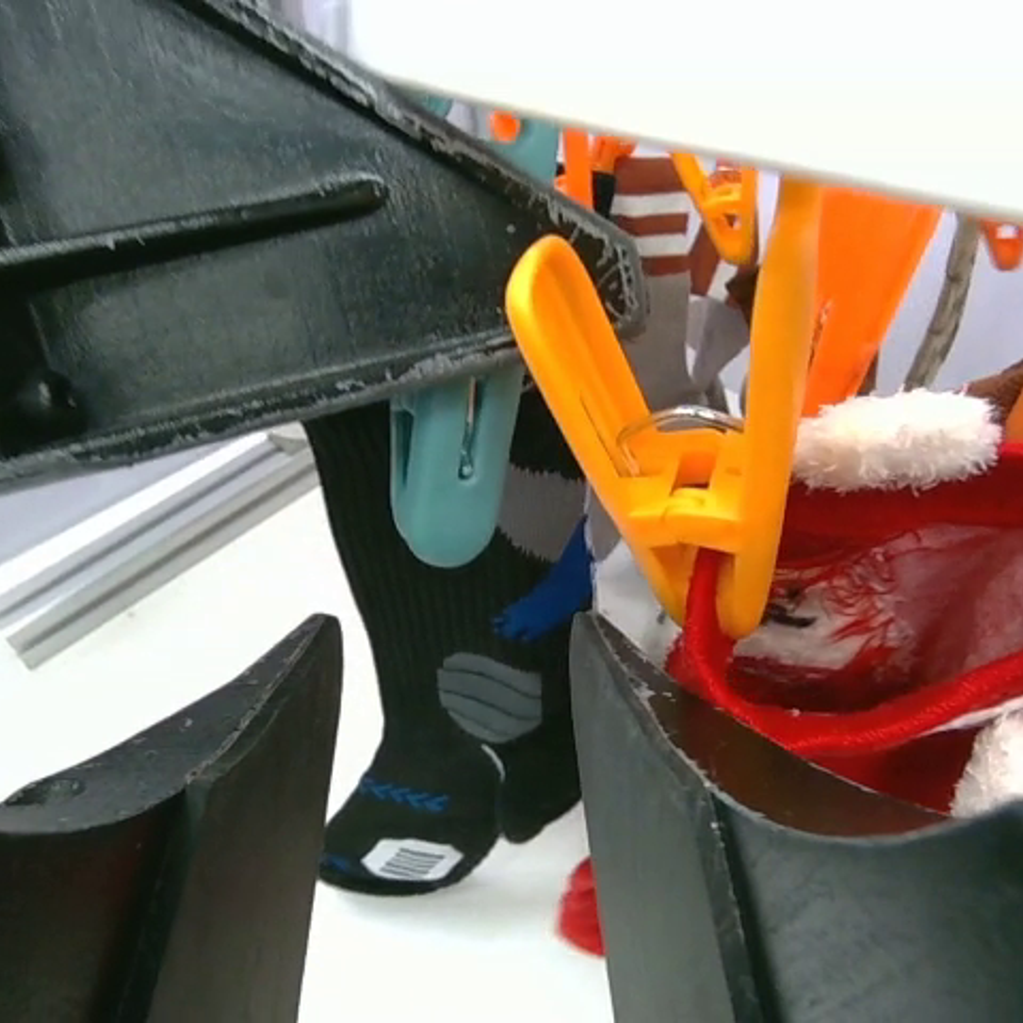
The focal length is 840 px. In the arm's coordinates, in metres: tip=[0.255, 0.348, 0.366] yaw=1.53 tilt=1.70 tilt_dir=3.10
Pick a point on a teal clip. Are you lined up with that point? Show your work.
Teal clip: at (450, 427)
Where the gripper would land if it went straight down: (456, 631)
Offset right in the image ~ 0.001 m
Offset up in the image ~ -0.003 m
Image right, in the arm's axes = (cos(yaw), sin(yaw)) = (cos(1.53), sin(1.53)) = (0.041, 0.999)
Image up, in the arm's axes = (-sin(yaw), cos(yaw)) = (-0.999, 0.041)
Move = offset right * image right + offset up * image up = 0.001 * (0.041, 0.999) + (-0.003) * (-0.999, 0.041) = (0.003, 0.001) m
Target = tip + move = (0.255, 0.348) + (0.003, 0.001) = (0.258, 0.349) m
Distance to move = sqrt(0.003**2 + 0.001**2) = 0.003 m
Lined up (within 0.02 m)? 0.003 < 0.02, so yes
